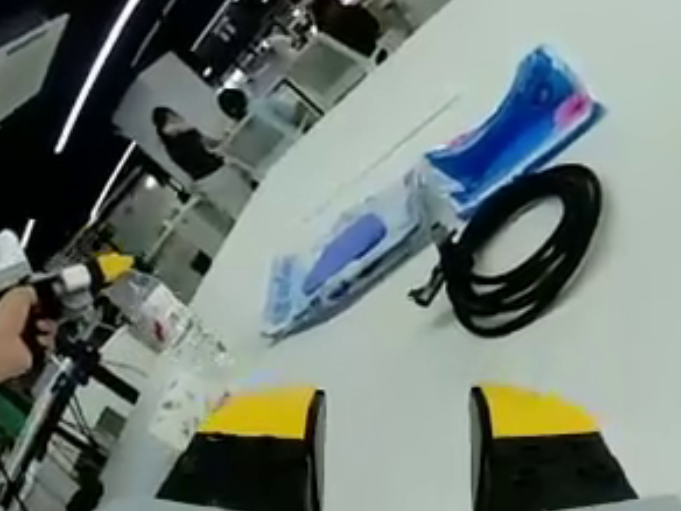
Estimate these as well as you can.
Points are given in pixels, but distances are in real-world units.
The distance from point x=162, y=255 to point x=537, y=5 is 506.0 centimetres.
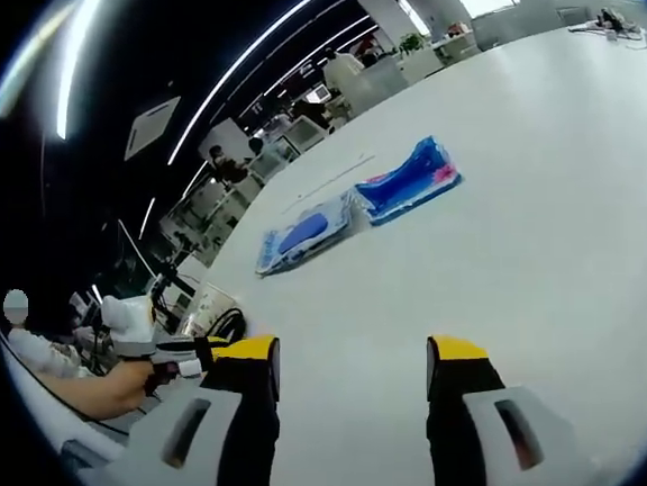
The distance from point x=313, y=276 to point x=182, y=228 is 562.0 centimetres.
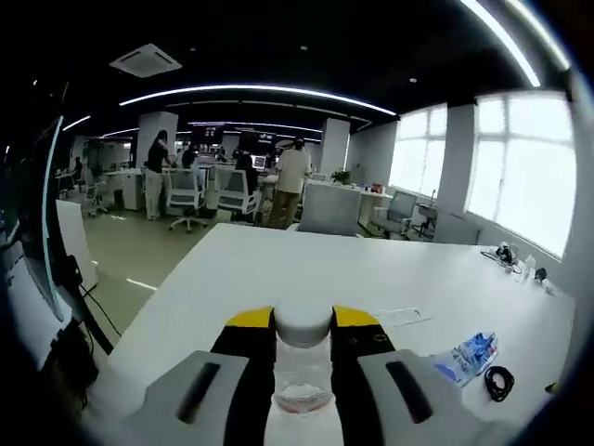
The distance from point x=229, y=136 to point x=400, y=169 is 435.9 centimetres.
